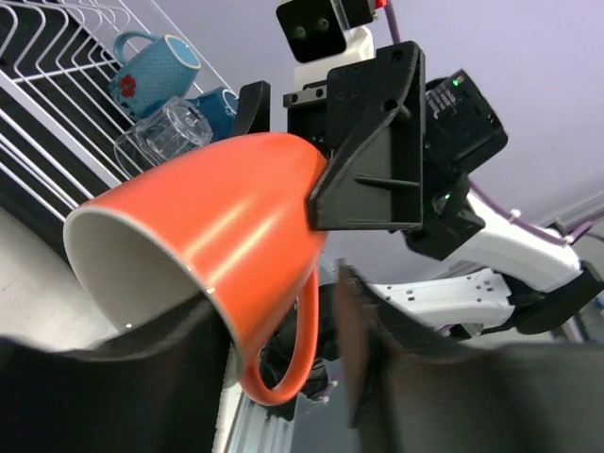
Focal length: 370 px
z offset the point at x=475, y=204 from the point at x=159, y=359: 11.4 in
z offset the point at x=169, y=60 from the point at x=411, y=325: 14.0 in
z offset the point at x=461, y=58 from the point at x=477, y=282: 4.4 in
